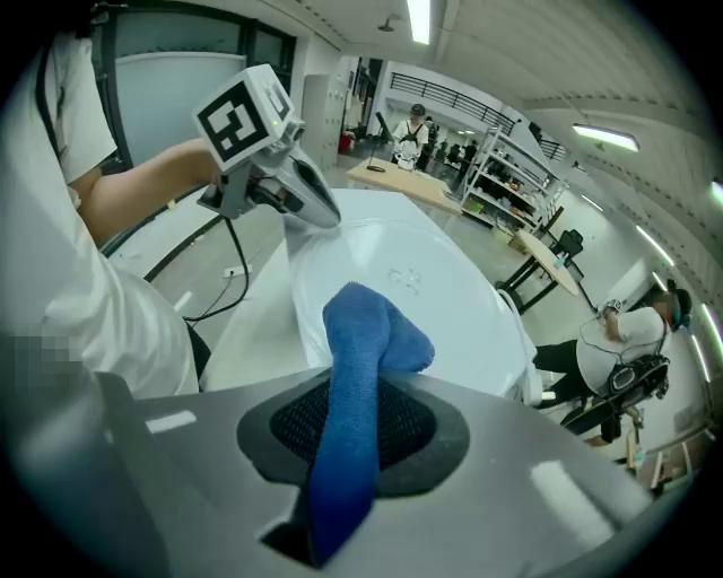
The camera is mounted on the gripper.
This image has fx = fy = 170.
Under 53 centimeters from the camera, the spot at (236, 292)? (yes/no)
No
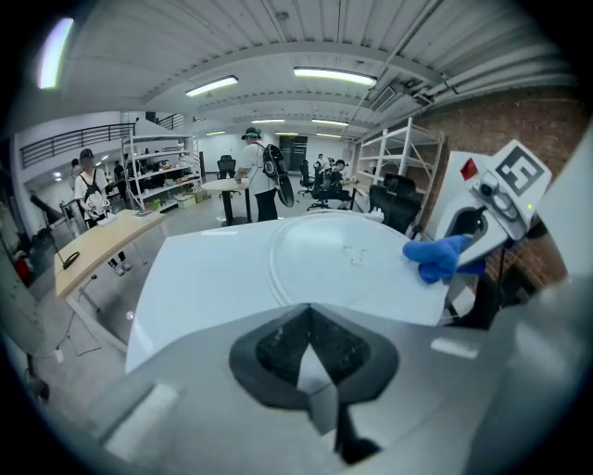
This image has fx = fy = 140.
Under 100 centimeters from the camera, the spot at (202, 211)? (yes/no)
No
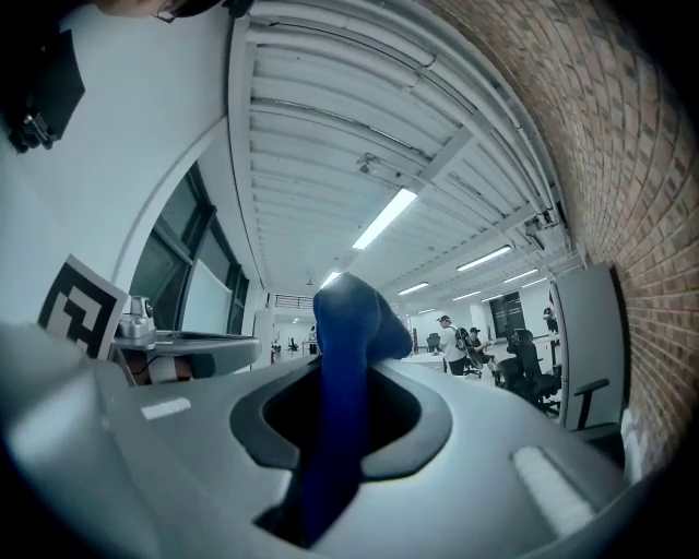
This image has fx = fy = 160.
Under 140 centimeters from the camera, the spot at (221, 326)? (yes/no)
No
